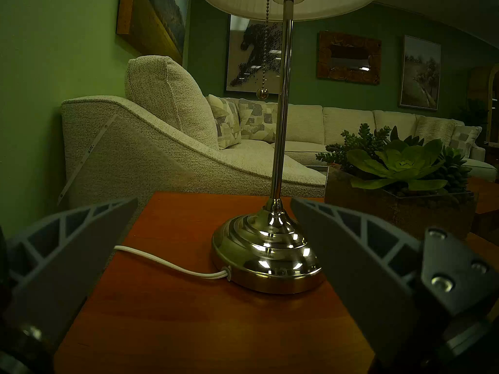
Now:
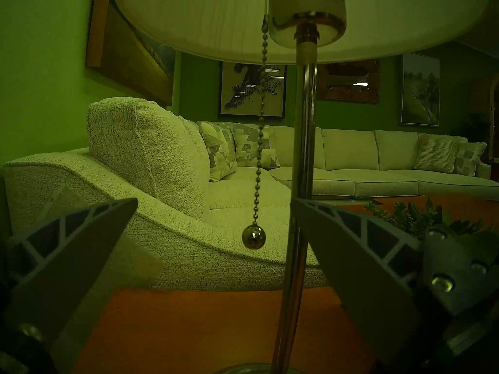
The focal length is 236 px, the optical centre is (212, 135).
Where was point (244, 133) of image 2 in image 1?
[248, 108]
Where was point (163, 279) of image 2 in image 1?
[190, 186]
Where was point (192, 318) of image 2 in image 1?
[213, 204]
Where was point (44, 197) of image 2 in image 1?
[99, 125]
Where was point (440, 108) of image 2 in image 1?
[439, 93]
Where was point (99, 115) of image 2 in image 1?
[138, 68]
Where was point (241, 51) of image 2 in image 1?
[253, 11]
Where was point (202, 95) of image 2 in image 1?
[208, 72]
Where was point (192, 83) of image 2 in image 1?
[199, 60]
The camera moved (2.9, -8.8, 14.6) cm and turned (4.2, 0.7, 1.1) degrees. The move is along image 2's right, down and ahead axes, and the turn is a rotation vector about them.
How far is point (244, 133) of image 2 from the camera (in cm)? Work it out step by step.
Same point in image 1: (248, 108)
Lens distortion: small
Without the rotation = (248, 108) rotated by (-4.2, -0.7, -1.1) degrees = (245, 125)
Parallax in y = 125 - 133 = -8 px, too small to triangulate
Depth by eye ≈ 227.4 cm
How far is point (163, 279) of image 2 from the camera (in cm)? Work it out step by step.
Same point in image 1: (190, 186)
Lens distortion: too large to triangulate
Depth by eye ≈ 38.2 cm
